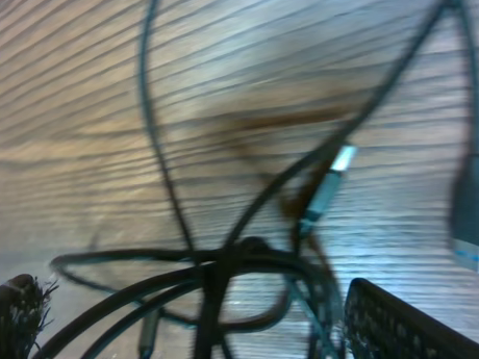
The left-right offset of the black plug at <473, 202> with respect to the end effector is 11.4 centimeters to the right.
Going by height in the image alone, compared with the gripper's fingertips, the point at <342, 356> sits lower.
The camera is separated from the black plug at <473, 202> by 13.9 centimeters.
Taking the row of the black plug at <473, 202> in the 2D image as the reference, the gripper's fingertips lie below it.
